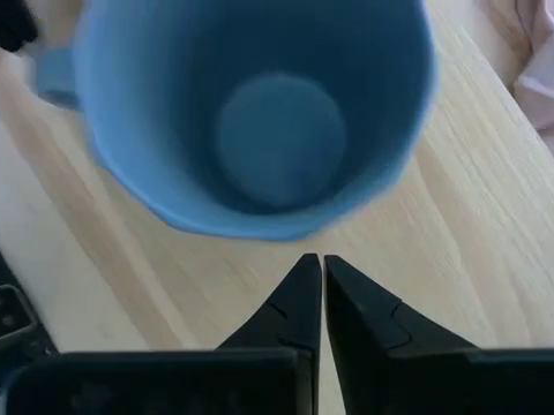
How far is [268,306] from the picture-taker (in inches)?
2.86

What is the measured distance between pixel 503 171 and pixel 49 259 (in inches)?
14.38

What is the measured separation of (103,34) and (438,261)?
0.164m

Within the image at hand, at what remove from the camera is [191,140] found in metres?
0.159

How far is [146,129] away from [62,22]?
30.9 cm

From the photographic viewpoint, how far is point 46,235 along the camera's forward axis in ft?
1.143

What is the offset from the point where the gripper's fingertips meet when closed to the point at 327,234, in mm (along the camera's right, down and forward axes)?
(10, -4, 77)

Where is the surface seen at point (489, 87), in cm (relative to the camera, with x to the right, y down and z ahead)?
(10.6, -6.0, 18.1)

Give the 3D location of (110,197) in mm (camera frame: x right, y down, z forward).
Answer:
(-150, -9, 345)

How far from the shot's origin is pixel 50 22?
0.347 m

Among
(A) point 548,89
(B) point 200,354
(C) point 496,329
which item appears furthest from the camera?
(A) point 548,89

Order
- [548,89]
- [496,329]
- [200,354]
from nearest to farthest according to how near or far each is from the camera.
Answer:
[200,354], [496,329], [548,89]

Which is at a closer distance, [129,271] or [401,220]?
[401,220]

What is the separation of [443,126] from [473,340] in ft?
0.346

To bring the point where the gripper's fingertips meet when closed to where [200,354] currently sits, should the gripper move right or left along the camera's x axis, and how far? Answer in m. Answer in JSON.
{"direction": "left", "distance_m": 0.023}

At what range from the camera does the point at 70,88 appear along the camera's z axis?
0.113m

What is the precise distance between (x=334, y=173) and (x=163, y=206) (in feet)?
0.327

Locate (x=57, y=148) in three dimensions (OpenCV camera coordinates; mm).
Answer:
(-202, -55, 352)

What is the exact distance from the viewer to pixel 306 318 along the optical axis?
6.7cm

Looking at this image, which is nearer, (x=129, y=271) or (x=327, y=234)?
(x=327, y=234)

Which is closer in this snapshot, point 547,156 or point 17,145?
point 547,156

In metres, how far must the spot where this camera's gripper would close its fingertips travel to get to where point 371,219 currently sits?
0.082

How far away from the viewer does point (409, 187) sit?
7.19 inches

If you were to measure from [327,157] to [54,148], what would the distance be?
0.949 ft

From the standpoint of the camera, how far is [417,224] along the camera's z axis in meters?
0.181

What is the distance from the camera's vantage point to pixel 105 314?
340mm

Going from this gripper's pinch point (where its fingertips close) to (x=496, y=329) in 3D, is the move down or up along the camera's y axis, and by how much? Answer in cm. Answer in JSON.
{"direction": "down", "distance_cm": 4.1}
